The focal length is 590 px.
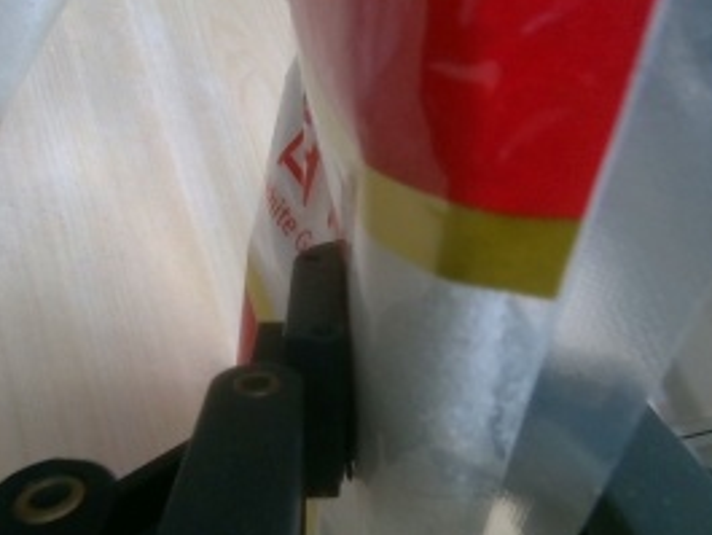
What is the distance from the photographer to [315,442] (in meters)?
0.078

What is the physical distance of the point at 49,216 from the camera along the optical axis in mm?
186

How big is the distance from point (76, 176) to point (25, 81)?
0.039m

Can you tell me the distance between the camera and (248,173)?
0.263 meters

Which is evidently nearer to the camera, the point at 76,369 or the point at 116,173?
the point at 76,369

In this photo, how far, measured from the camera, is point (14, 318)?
16.7cm

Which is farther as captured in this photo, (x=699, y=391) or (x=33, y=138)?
(x=699, y=391)

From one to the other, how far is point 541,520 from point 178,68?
0.247m

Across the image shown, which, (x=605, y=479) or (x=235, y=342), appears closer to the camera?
(x=605, y=479)

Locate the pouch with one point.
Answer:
(490, 90)

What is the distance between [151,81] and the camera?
24.3cm

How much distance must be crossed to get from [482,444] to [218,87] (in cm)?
24.7

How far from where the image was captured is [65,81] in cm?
21.2

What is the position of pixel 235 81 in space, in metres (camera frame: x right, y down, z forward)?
(-0.059, -0.091, 0.282)

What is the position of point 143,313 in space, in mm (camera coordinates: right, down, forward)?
(-72, 15, 197)

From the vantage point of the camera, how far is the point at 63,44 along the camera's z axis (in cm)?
21.7

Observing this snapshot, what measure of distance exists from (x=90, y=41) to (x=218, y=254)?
101mm

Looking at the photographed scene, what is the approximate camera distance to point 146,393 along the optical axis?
0.186 m
